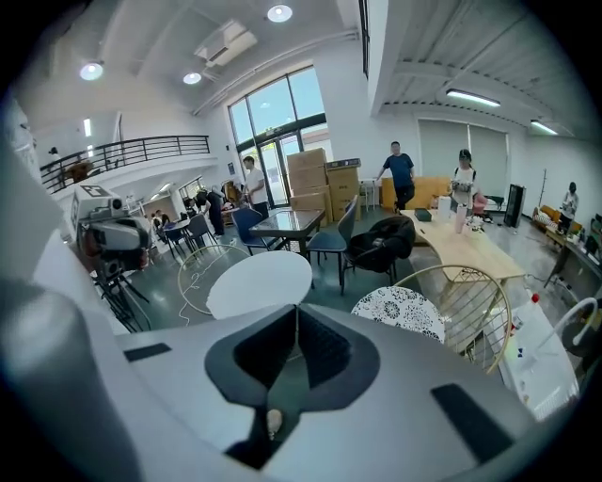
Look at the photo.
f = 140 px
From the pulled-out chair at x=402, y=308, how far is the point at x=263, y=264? 72.9 cm.
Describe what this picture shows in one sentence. A fisheye view from a gripper-mounted camera shows a bright, high-ceilinged room with tables, chairs, stacked cardboard boxes, a railed upper level and several people standing around.
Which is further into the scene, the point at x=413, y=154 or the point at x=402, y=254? The point at x=413, y=154.
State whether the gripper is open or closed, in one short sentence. The gripper looks closed, with its dark jaws meeting at the tip.
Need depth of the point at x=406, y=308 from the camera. 50.5 cm.
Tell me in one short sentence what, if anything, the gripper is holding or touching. The gripper doesn't appear to be holding or touching any object.
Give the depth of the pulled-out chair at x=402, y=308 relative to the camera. 51.4 cm.
